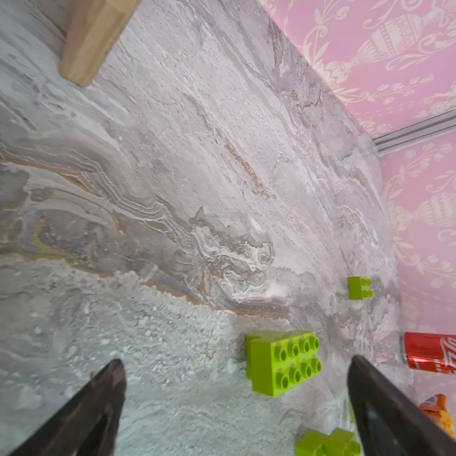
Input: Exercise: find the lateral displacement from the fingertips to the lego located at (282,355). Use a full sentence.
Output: The left/right displacement of the lego located at (282,355) relative to the tool tip is 3.2 cm right.
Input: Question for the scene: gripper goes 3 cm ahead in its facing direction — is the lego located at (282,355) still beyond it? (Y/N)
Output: Y
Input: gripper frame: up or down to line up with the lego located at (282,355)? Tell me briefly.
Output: The gripper should go down.
